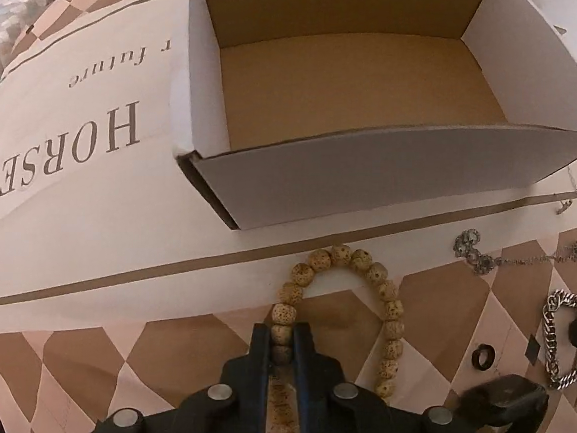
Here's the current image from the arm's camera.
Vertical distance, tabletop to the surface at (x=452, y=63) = 0.000 metres
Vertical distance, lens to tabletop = 0.132 metres
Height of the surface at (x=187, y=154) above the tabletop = 0.071 metres
